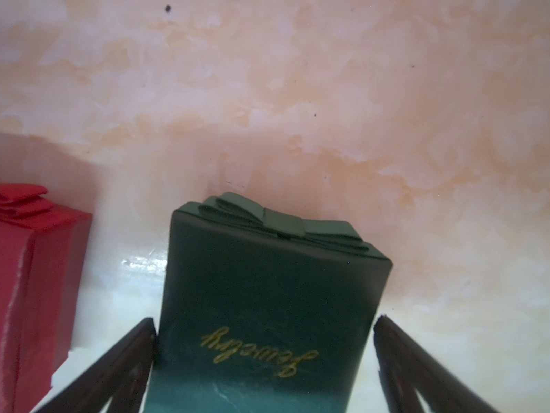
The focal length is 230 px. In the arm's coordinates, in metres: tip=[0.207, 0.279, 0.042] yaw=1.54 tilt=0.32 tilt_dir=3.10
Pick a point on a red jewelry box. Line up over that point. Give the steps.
Red jewelry box: pixel (7, 240)
Spot straight below the gripper: (264, 293)
Error right in the picture ≈ -0.090 m
Error up in the picture ≈ 0.038 m
Picture right, in the arm's axes = (cos(yaw), sin(yaw)) = (cos(1.54), sin(1.54)) = (0.031, 1.000)
Picture up, in the arm's axes = (-sin(yaw), cos(yaw)) = (-1.000, 0.031)
Move = error right × picture right + error up × picture up = -0.090 × (0.031, 1.000) + 0.038 × (-1.000, 0.031) = (-0.041, -0.089) m
Target = tip + move = (0.207, 0.279) + (-0.041, -0.089) = (0.166, 0.190) m
Length of the move = √((-0.041)² + (-0.089)²) = 0.098 m
Already lined up (within 0.02 m)? 0.098 ≥ 0.02, so no
